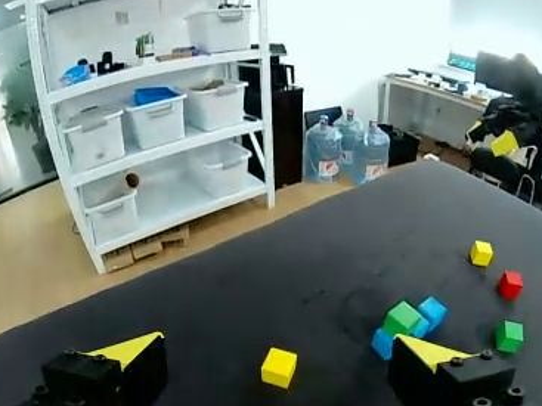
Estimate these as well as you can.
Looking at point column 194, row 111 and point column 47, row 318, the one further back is point column 194, row 111.
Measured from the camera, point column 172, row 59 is one hundred thirty-seven centimetres away.
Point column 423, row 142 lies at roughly three hundred four centimetres from the camera.
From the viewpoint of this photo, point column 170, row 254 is one hundred sixty-four centimetres away.
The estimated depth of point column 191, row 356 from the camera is thirty-three centimetres.
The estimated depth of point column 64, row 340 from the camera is thirty-three centimetres.
